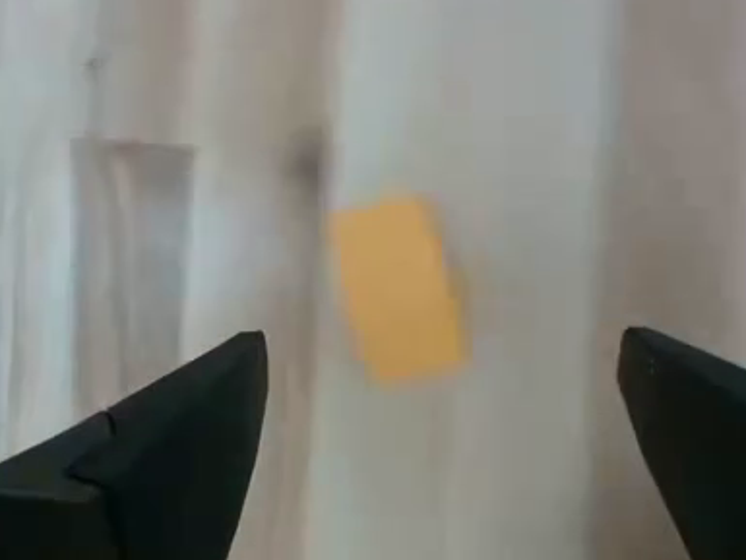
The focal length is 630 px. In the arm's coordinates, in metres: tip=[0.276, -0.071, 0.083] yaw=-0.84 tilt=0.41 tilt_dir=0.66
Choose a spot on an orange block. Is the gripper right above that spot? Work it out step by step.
Orange block: at (386, 243)
Going straight down, the gripper lands at: (410, 329)
Offset right in the picture ≈ -0.008 m
Offset up in the picture ≈ 0.027 m
Picture right, in the arm's axes = (cos(yaw), sin(yaw)) = (cos(-0.84), sin(-0.84)) = (0.667, -0.745)
Picture up, in the arm's axes = (-sin(yaw), cos(yaw)) = (0.745, 0.667)
Move = offset right × picture right + offset up × picture up = -0.008 × (0.667, -0.745) + 0.027 × (0.745, 0.667) = (0.015, 0.024) m
Target = tip + move = (0.276, -0.071) + (0.015, 0.024) = (0.291, -0.047) m
Length of the move = √(0.015² + 0.024²) = 0.028 m
Lined up (within 0.02 m)? 0.028 ≥ 0.02, so no
